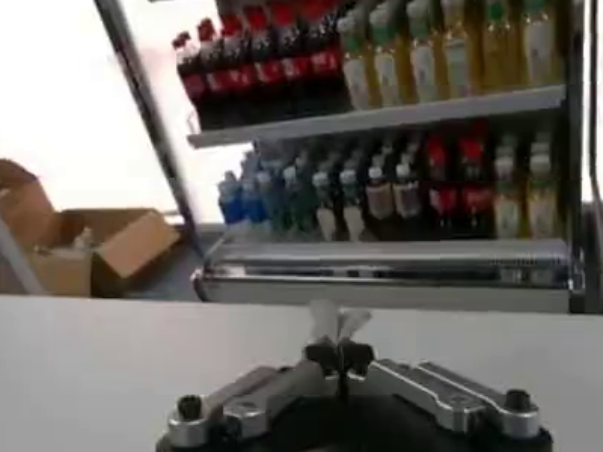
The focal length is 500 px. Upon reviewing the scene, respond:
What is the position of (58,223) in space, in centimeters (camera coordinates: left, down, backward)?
(126.5, -1.0, -265.2)

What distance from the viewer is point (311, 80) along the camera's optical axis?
113.2 cm

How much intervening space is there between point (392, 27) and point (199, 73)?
485 millimetres

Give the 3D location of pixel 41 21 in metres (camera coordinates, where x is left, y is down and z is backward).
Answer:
(1.098, -0.861, -2.186)

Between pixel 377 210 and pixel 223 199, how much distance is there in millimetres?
445

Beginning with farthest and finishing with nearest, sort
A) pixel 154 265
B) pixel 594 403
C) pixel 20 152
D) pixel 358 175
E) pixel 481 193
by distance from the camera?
pixel 20 152, pixel 154 265, pixel 358 175, pixel 481 193, pixel 594 403

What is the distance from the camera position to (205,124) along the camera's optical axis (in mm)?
1307

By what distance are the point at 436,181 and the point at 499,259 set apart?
0.220m

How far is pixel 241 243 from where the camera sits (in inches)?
55.82

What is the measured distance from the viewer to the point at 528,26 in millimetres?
899

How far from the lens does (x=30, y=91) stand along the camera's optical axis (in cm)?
242.3

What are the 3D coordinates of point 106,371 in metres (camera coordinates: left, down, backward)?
(0.160, 0.120, -0.412)

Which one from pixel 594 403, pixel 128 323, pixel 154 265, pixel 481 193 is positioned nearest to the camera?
pixel 594 403

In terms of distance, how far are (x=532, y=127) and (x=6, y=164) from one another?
247.7 centimetres

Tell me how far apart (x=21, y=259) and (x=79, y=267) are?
79.7cm

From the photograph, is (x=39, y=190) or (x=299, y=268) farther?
(x=39, y=190)

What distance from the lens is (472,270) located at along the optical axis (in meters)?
1.105

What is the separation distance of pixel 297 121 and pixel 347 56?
0.180 metres

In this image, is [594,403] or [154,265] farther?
[154,265]

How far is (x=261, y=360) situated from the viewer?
0.369m

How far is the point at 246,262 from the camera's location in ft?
4.490

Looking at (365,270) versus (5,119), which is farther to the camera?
(5,119)

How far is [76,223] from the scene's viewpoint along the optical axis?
2.649 metres
